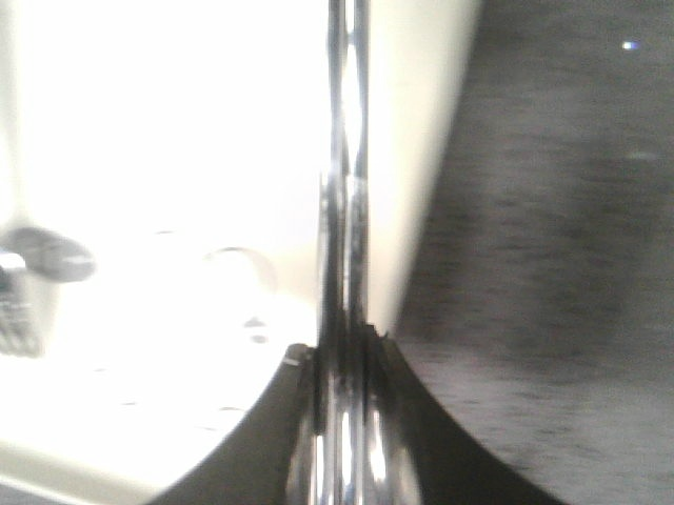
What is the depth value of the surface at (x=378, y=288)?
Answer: That's 16.8 centimeters.
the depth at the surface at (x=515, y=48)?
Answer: 15.4 centimeters or so.
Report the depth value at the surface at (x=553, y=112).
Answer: Roughly 15.7 centimeters from the viewpoint.
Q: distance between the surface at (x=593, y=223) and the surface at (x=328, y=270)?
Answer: I get 8.4 centimeters.
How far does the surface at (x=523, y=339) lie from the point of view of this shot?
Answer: Roughly 17.2 centimeters.
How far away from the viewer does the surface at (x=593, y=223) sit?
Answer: Looks like 16.3 centimeters.
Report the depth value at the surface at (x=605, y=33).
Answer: 15.1 centimeters or so.
